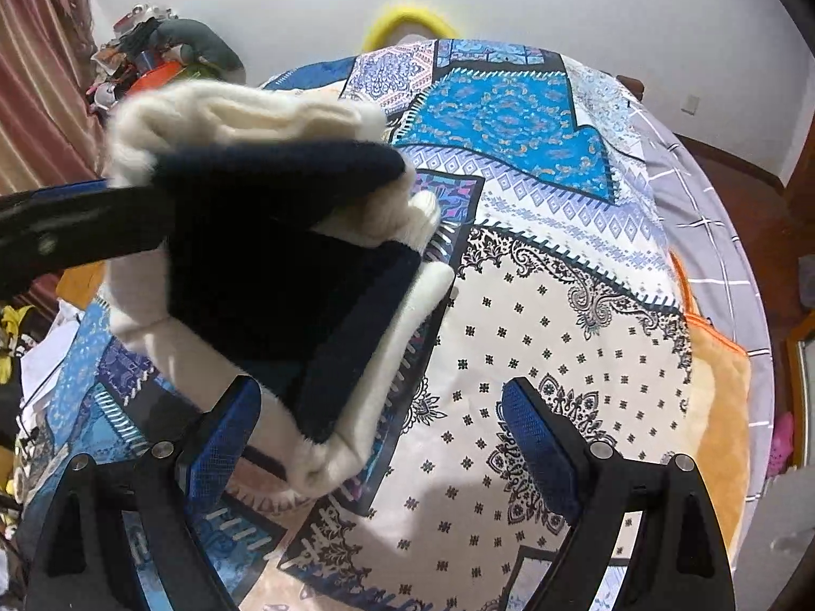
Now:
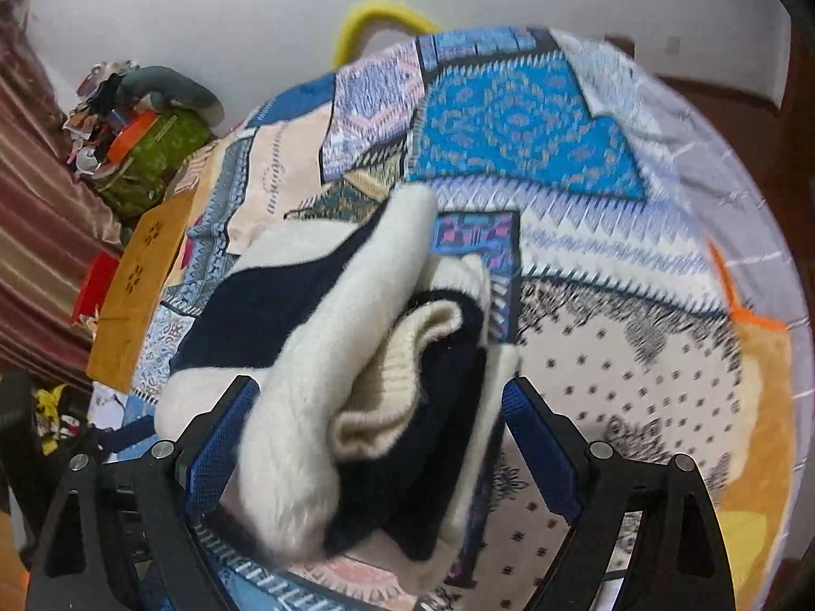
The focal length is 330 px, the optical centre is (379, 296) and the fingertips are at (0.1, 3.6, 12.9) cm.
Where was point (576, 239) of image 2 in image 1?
[535, 213]
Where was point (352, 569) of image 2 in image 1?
[249, 472]
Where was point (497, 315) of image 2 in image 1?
[440, 248]
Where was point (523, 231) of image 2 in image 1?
[485, 194]
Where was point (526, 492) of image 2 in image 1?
[444, 422]
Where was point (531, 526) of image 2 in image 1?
[443, 459]
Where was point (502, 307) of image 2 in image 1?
[447, 243]
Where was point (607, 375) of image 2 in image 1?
[545, 330]
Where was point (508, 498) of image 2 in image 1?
[423, 425]
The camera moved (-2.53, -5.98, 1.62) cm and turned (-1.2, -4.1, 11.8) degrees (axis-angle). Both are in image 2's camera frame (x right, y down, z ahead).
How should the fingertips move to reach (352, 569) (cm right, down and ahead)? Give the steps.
Same point in image 1: (249, 472)
Lens distortion: too large to triangulate
Depth ≈ 14.9 cm
Right of the camera ≈ -1.7 cm
Down from the camera ≈ 16.6 cm
From the fingertips = (right, down, depth) − fingertips = (-1.7, 16.6, 14.9) − (0.1, 3.6, 12.9) = (-1.8, 13.0, 2.0) cm
Between the fingers? no
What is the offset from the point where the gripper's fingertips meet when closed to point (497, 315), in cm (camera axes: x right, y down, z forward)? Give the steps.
Same point in image 1: (440, 248)
Lens distortion: small
Without the rotation = (440, 248) rotated by (1.2, 4.1, -11.8) degrees = (453, 226)
Shift in y = 226 − 315 = -89 px
Pixels from centre = 226 − 296 = -70 px
Depth = (focal length × move down − pixels from centre × move ahead) / shift = (330 × (-5.98) − (-70) × 1.62) / (-89) = (-1973.4 − (-113.4)) / (-89) = -1860 / (-89) = 20.9 cm
Right of the camera ≈ 7.8 cm
Down from the camera ≈ 1.3 cm
From the fingertips = (right, down, depth) − fingertips = (7.8, 1.3, 20.9) − (0.1, 3.6, 12.9) = (7.7, -2.3, 8.0) cm
Between the fingers? no
